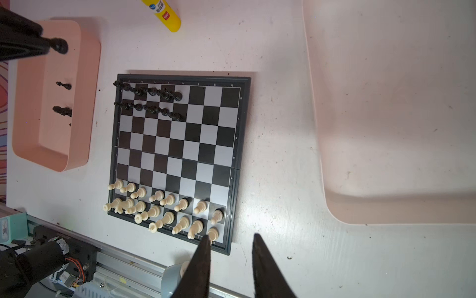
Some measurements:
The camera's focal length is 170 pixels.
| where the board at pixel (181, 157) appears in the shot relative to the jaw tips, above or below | above |
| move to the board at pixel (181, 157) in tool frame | left: 0.076 m; down: 0.047 m; forward: 0.176 m |
